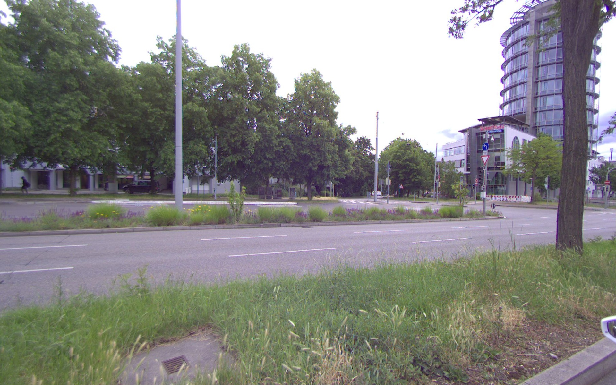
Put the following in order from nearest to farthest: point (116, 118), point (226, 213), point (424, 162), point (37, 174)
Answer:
point (226, 213) → point (116, 118) → point (37, 174) → point (424, 162)

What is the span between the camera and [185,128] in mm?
29763

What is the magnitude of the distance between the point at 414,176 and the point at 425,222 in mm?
45448

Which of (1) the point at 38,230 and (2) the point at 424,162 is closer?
(1) the point at 38,230

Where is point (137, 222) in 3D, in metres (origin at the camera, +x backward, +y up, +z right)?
(-12.86, -1.10, -7.04)

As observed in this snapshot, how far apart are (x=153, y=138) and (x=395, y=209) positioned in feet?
82.9

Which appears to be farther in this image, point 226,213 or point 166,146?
point 166,146

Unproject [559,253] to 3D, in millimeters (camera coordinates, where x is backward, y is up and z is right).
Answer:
(-6068, -1079, 4777)

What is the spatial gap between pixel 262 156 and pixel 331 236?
22.6 metres

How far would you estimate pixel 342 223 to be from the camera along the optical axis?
15.5 m

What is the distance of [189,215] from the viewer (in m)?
13.2

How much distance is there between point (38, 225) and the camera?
11005 mm

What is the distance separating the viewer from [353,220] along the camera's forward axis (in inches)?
662

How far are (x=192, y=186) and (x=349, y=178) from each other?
123ft

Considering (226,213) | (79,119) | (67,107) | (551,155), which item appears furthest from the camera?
(551,155)

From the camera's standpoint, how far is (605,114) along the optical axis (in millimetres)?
12995

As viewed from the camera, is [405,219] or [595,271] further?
[405,219]

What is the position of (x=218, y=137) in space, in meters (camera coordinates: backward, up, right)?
(-31.33, 5.43, -9.17)

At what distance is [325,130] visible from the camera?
32.3 meters

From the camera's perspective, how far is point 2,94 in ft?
67.9

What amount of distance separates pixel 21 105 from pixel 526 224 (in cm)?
3043

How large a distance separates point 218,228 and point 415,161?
187ft

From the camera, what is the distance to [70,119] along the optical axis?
23224 mm
